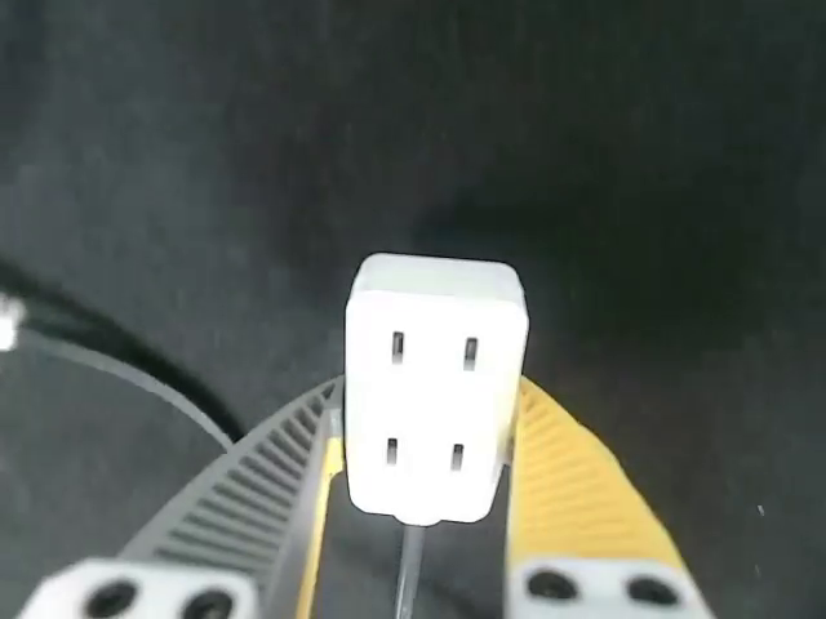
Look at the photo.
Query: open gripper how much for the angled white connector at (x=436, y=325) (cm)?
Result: Approximately 3.1 centimeters
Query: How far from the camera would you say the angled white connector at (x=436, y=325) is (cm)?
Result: Approximately 9.9 centimeters
